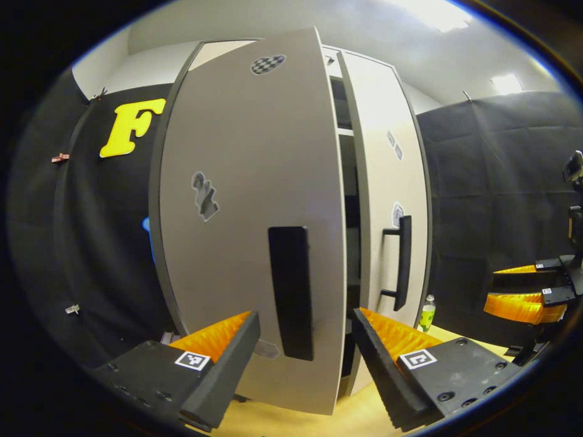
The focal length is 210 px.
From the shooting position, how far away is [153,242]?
0.878 ft

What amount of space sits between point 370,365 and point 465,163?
1.199 metres

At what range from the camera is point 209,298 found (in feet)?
0.750

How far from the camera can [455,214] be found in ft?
2.645

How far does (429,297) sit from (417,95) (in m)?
2.525

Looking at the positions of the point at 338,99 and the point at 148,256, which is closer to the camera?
the point at 338,99

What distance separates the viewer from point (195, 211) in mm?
224

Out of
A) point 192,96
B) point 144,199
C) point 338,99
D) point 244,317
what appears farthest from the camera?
point 144,199

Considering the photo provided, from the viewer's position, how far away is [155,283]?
662mm

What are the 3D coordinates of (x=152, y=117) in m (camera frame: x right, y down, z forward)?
(-0.650, -0.522, 0.642)

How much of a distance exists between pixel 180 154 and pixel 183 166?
0.025 m

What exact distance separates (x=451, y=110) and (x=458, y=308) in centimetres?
133.2

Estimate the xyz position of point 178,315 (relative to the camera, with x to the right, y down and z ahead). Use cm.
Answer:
(-20.2, 19.2, 27.3)

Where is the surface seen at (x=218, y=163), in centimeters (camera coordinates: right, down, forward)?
(-8.0, -6.8, 20.2)

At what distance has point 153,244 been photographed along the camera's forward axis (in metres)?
0.268

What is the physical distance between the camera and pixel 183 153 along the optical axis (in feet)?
0.764

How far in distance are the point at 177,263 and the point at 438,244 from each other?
3.747 feet

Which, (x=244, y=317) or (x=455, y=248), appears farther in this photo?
(x=455, y=248)

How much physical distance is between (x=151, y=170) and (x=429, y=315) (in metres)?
0.955

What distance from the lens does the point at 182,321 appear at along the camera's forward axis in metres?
0.273

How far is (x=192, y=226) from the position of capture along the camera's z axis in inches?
8.97

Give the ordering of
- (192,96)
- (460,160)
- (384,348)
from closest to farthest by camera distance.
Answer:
(384,348) → (192,96) → (460,160)

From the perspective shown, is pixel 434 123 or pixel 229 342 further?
pixel 434 123
